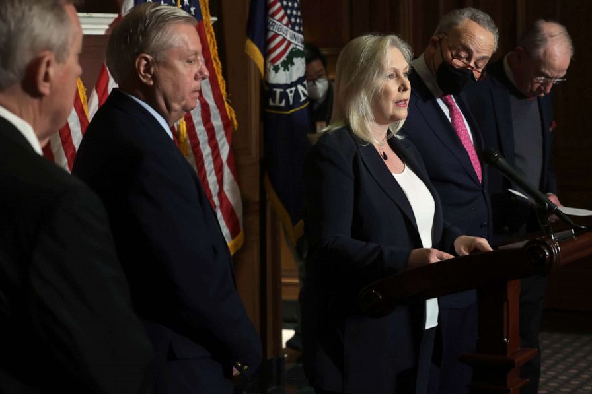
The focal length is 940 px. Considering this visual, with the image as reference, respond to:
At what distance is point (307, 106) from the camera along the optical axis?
479cm

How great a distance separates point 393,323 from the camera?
2.73 m

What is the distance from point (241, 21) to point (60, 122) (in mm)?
3366

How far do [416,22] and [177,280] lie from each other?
17.4ft

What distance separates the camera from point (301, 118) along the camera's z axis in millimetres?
4673

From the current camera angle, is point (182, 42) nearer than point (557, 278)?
Yes

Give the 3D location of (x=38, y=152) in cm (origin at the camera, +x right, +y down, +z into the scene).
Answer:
(-40, -7, 145)

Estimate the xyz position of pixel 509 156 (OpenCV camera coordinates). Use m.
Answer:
(0.90, -0.17, 3.95)

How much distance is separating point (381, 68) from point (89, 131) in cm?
97

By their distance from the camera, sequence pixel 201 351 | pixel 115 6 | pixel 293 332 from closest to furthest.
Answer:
1. pixel 201 351
2. pixel 115 6
3. pixel 293 332

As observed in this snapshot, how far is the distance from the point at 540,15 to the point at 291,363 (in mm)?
3128

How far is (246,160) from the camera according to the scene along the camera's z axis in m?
4.87

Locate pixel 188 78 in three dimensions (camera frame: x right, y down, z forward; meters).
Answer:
(-0.26, -0.29, 2.31)

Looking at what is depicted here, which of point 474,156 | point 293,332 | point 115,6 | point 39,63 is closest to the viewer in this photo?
point 39,63

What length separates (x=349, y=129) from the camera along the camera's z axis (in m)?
2.81

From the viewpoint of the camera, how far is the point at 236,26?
4.78m

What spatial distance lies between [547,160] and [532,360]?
0.88 metres

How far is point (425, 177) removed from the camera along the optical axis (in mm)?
2950

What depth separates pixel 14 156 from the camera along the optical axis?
1394 millimetres

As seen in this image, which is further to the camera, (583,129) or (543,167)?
(583,129)

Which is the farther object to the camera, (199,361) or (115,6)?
(115,6)

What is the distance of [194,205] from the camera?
2.17m

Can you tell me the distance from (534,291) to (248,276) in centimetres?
158
